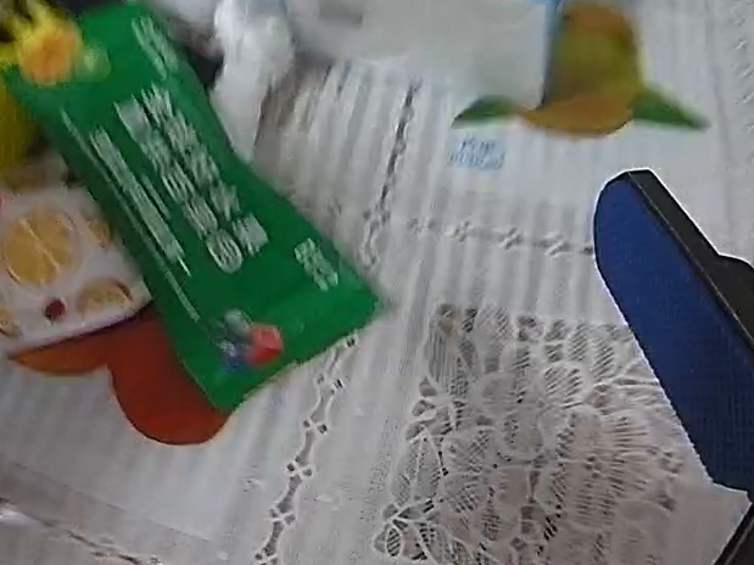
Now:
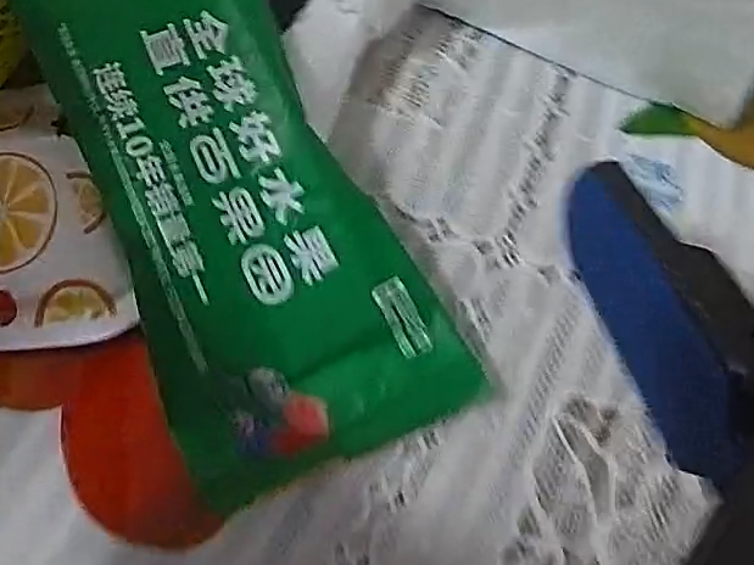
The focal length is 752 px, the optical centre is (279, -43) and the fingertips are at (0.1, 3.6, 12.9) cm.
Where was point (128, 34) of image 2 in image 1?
[107, 110]
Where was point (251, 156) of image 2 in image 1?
[201, 177]
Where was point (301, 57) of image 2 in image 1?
[224, 107]
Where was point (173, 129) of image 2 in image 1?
[148, 168]
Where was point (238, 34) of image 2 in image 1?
[178, 97]
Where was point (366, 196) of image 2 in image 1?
[281, 193]
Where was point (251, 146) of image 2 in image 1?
[200, 170]
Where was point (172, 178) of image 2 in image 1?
[154, 201]
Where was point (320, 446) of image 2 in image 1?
[280, 356]
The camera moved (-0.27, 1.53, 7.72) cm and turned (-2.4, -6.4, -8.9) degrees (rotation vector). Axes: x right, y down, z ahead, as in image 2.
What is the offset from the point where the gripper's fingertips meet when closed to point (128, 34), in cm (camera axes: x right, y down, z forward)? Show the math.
Same point in image 1: (107, 110)
Lens distortion: too large to triangulate
Estimated depth ~ 14.8 cm
Right of the camera = (x - centre x) * depth / focal length = (128 - 279) * 14.8 / 752 = -3.0 cm
Down from the camera = (y - centre y) * depth / focal length = (34 - (-43)) * 14.8 / 752 = 1.5 cm
Offset = (right, down, depth) - fingertips = (-3.0, 1.5, 14.8) - (0.1, 3.6, 12.9) = (-3.1, -2.1, 1.9) cm
Is that point where the fingertips would close? no
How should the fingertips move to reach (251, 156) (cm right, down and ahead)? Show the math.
Same point in image 1: (201, 177)
Lens distortion: too large to triangulate
Estimated depth ~ 14.0 cm
Right of the camera = (x - centre x) * depth / focal length = (251 - 279) * 14.0 / 752 = -0.5 cm
Down from the camera = (y - centre y) * depth / focal length = (156 - (-43)) * 14.0 / 752 = 3.7 cm
Offset = (right, down, depth) - fingertips = (-0.5, 3.7, 14.0) - (0.1, 3.6, 12.9) = (-0.6, 0.1, 1.1) cm
Is that point where the fingertips would close? maybe
